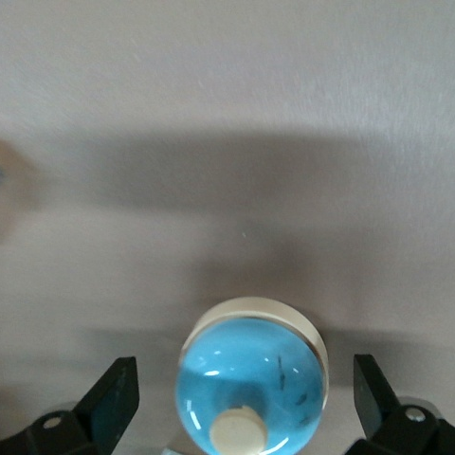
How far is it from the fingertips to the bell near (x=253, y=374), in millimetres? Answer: 37 mm
